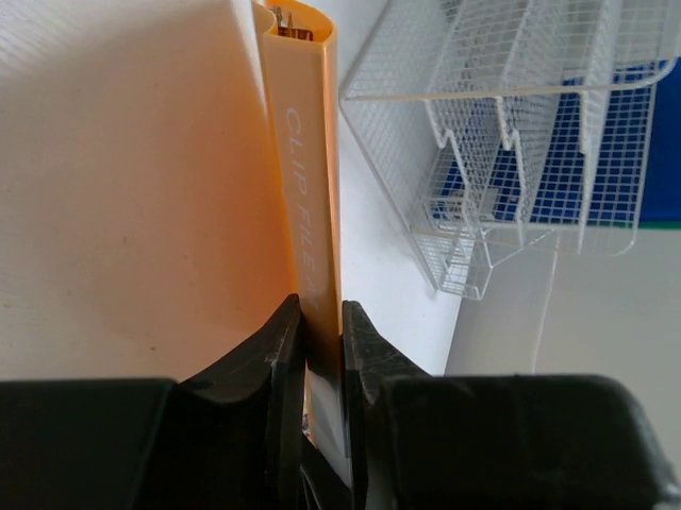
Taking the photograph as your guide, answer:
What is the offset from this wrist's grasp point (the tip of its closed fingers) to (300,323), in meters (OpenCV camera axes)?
(-0.007, 0.002, -0.029)

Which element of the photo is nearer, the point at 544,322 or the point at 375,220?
the point at 375,220

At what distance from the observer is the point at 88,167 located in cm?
21.8

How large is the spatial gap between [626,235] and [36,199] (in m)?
0.510

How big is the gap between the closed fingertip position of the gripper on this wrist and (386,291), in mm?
388

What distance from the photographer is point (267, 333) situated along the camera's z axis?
0.106 metres

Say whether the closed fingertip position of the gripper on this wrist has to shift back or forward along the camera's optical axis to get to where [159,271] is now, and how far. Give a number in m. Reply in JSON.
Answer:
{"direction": "forward", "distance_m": 0.112}

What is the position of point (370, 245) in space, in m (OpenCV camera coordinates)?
(0.031, -0.018, 0.480)

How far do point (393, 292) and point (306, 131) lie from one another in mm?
472

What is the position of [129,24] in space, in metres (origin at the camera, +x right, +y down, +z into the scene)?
(-0.117, -0.129, 0.225)

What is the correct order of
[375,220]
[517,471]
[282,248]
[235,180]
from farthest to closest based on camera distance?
[375,220]
[282,248]
[235,180]
[517,471]

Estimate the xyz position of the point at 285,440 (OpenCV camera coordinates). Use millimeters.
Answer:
(-12, 36, 83)

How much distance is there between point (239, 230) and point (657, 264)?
2.515ft

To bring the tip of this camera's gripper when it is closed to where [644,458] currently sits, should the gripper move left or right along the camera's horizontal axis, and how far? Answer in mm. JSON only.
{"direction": "right", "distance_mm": 28}

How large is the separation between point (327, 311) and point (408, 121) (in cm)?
44.7

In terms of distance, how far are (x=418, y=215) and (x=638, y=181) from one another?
0.841 ft

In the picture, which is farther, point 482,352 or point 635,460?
point 482,352

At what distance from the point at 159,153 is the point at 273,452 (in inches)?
8.97

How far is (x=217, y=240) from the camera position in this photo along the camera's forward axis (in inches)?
11.63

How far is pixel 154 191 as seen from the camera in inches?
9.88

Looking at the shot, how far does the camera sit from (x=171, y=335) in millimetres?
275

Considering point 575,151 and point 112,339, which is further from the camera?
point 575,151

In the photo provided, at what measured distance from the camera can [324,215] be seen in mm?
97

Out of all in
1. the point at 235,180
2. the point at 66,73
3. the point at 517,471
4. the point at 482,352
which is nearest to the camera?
the point at 517,471

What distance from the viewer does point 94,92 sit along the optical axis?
0.706ft

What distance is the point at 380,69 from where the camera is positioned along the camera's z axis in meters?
0.440

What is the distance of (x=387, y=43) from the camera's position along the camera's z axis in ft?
1.466
